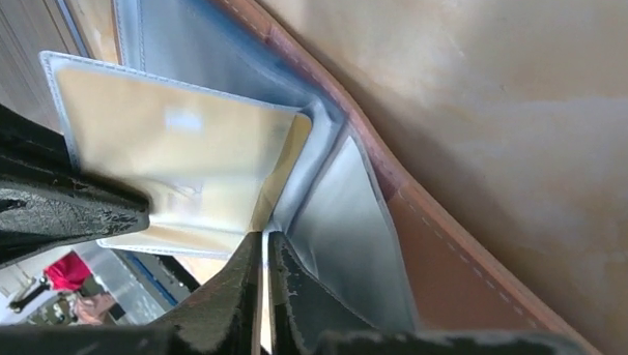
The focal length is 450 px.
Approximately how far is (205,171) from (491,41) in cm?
7.9

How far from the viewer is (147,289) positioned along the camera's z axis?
0.426 metres

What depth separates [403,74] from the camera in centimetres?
8.0

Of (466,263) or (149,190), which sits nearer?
(466,263)

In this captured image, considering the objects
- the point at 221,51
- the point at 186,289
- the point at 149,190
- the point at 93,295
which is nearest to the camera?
the point at 221,51

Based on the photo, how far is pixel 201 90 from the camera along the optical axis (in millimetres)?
97

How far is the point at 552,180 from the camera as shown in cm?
7.3

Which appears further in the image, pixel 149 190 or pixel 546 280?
pixel 149 190

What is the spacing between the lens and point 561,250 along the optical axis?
0.259ft

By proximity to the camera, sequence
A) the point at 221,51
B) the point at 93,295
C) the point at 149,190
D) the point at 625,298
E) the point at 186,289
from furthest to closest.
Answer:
1. the point at 93,295
2. the point at 186,289
3. the point at 149,190
4. the point at 221,51
5. the point at 625,298

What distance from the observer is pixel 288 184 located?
122 mm

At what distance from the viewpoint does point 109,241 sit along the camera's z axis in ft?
0.478

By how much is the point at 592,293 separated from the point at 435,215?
2.9cm

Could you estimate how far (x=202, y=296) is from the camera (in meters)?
0.090

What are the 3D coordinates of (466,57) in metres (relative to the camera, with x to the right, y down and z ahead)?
(0.023, -0.018, 0.070)

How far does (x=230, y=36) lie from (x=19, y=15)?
116 millimetres

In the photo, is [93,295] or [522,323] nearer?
[522,323]

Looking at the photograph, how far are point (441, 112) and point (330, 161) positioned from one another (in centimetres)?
3.2

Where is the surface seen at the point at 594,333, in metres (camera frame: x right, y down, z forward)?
(0.050, 0.028, 0.084)

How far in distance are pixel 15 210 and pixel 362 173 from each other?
0.090 meters

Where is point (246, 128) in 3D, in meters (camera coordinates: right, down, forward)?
(-0.016, -0.012, 0.107)

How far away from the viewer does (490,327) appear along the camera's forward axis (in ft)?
0.319
